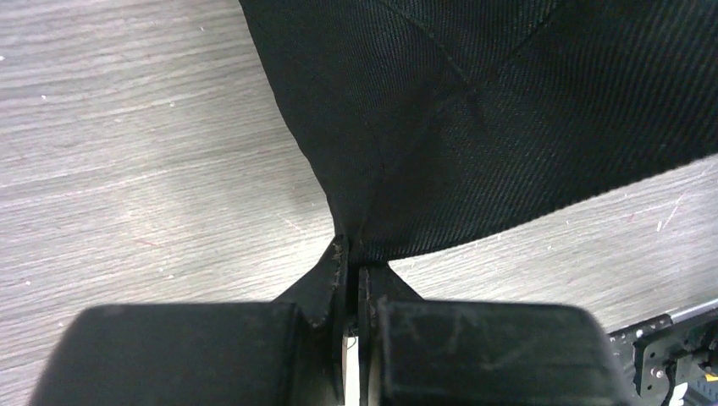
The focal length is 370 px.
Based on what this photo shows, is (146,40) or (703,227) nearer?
(146,40)

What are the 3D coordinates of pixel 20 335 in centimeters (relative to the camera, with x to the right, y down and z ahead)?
(-19.5, 7.5, 20.9)

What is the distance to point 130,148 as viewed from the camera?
0.197m

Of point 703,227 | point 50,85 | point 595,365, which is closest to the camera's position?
point 595,365

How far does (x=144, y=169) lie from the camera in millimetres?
201

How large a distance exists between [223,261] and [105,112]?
0.340 ft

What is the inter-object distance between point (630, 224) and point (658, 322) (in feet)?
0.391

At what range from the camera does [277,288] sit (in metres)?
0.241

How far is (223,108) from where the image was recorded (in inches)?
7.97

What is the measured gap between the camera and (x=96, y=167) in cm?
19.5

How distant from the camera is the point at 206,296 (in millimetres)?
230

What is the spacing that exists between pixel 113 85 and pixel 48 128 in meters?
0.040

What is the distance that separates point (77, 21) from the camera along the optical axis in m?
0.176

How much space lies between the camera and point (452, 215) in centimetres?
12.6

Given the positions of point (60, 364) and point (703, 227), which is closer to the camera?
point (60, 364)

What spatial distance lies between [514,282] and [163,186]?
26.0 centimetres

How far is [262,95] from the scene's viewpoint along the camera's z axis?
20.6 centimetres

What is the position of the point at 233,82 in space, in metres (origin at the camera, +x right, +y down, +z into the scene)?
(-0.069, -0.068, 0.200)

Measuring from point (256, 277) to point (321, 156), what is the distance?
0.299 feet

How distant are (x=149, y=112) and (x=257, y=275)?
113 millimetres

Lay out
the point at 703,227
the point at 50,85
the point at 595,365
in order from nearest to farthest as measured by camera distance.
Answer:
the point at 595,365 < the point at 50,85 < the point at 703,227

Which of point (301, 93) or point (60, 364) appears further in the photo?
point (301, 93)

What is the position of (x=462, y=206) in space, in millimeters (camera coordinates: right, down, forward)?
(36, 0, 127)
